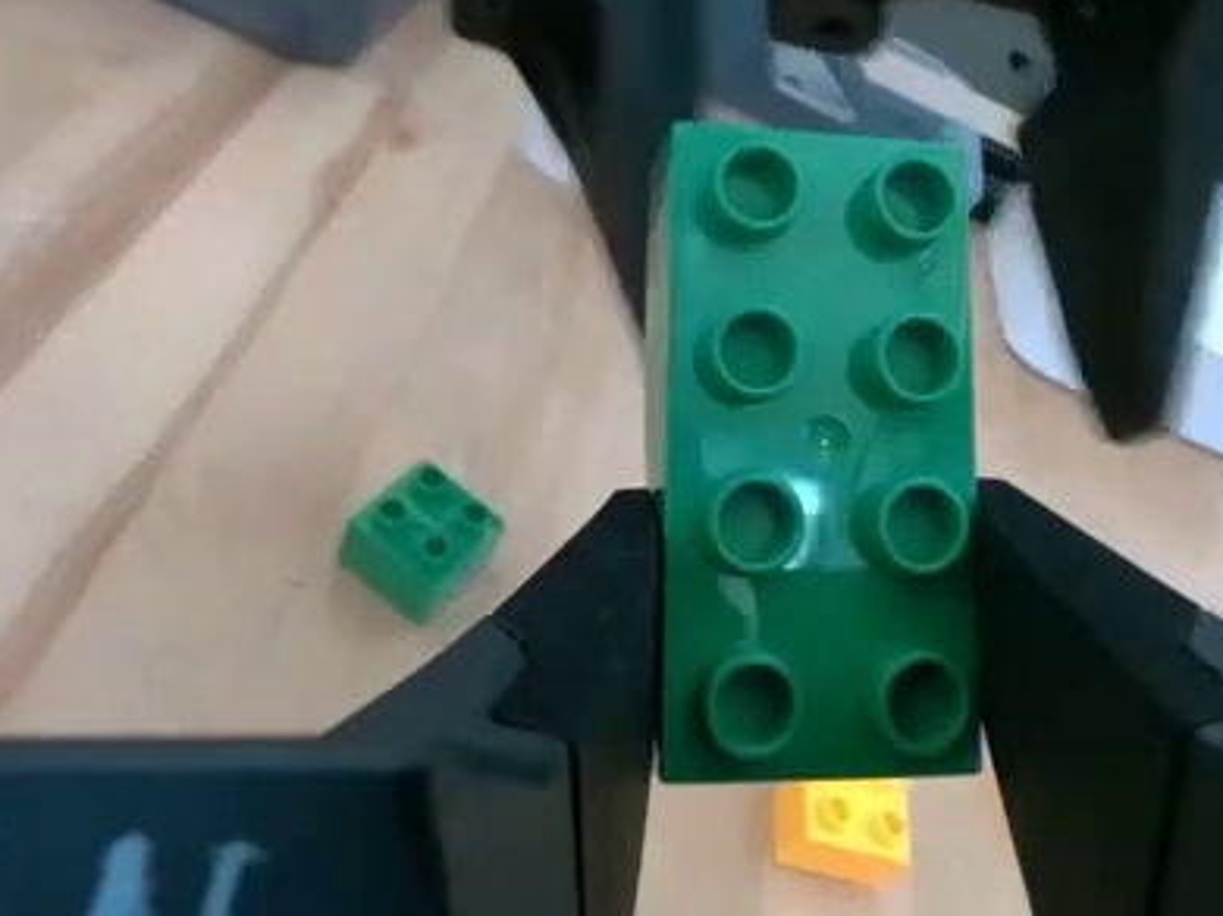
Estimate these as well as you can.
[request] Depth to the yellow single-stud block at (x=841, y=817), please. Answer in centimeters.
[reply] 25.2
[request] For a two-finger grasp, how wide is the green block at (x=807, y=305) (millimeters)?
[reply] 32
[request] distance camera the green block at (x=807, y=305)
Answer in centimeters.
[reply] 10.3
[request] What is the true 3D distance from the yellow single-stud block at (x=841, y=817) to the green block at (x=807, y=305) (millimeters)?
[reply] 193
